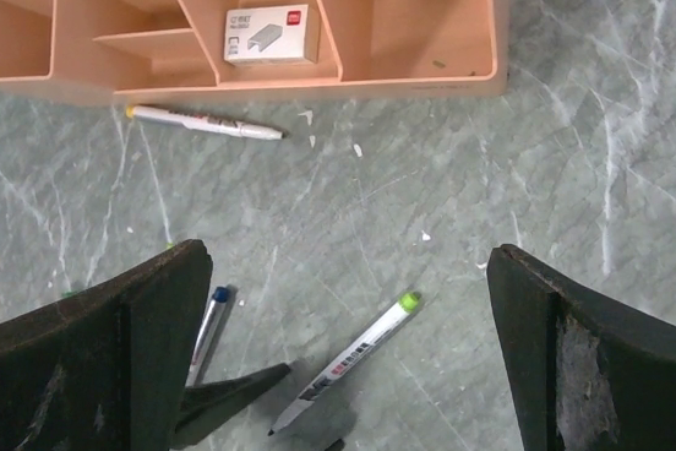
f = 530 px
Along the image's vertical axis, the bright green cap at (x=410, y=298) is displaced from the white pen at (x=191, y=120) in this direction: down.
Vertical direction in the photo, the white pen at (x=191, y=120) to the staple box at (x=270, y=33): up.
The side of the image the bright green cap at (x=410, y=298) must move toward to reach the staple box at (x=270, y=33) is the left.
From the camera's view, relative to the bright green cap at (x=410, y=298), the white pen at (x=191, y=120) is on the left.
